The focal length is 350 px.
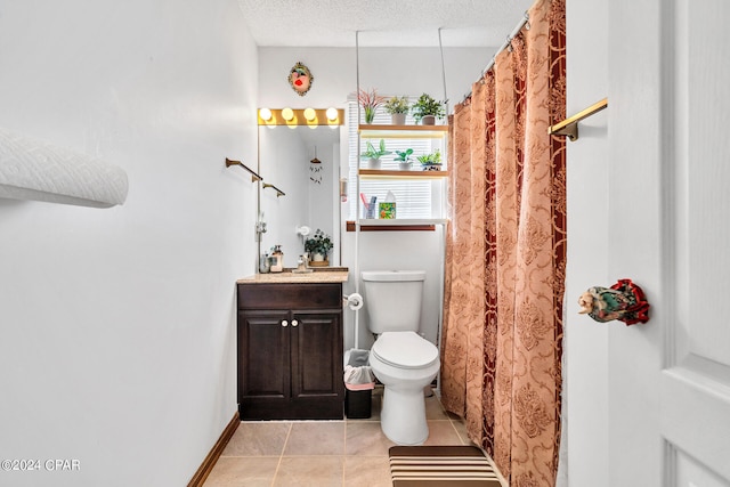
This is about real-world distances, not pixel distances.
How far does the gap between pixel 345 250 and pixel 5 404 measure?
83.4 inches

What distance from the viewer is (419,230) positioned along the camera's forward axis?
8.89ft

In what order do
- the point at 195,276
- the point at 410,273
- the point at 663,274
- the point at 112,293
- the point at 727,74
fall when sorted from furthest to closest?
the point at 410,273
the point at 195,276
the point at 112,293
the point at 663,274
the point at 727,74

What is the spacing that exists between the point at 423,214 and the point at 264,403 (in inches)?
68.8

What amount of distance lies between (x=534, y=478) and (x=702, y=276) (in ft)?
3.98

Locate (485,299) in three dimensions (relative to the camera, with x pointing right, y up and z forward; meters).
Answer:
(0.65, -0.30, 1.90)

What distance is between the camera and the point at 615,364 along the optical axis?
0.61 meters

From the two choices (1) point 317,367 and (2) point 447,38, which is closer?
(1) point 317,367

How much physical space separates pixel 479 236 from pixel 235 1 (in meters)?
2.03

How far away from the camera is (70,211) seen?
88 cm

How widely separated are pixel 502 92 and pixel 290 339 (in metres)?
1.78

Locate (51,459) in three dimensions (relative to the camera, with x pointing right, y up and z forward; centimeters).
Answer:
(-72, -50, 81)

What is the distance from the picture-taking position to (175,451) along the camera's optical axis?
136 centimetres

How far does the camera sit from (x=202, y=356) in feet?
5.41

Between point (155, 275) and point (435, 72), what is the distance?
245 centimetres

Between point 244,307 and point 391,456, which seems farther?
point 244,307

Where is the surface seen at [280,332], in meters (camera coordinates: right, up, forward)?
(-0.53, -0.55, 2.20)

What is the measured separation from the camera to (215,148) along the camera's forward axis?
72.3 inches

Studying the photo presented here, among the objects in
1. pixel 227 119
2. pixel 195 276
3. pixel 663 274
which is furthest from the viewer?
pixel 227 119

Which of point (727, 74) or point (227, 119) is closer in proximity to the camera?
point (727, 74)

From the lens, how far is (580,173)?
0.99 meters

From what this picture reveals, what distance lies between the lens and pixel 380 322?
2449 mm

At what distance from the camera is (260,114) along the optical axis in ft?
8.78
